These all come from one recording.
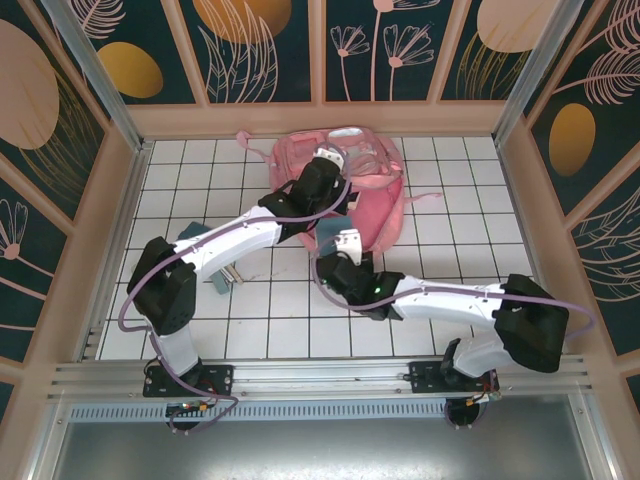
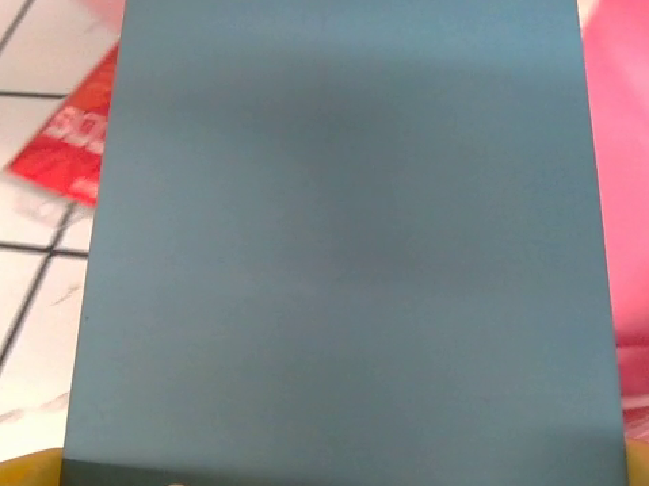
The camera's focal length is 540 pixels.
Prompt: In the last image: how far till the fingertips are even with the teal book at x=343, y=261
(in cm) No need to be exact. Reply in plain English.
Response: Projected onto the approach axis, the distance from the fingertips to the teal book at x=343, y=261 comes to 2 cm.

